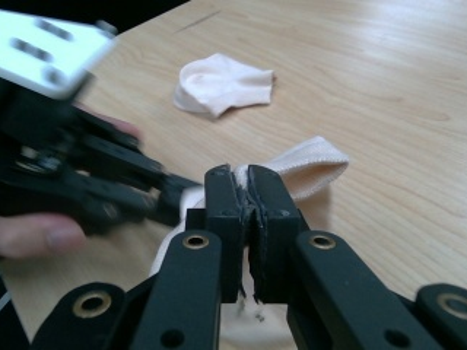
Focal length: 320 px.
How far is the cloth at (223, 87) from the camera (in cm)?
32.3
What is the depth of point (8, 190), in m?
0.144
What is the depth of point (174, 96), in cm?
33.9
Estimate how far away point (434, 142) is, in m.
0.257
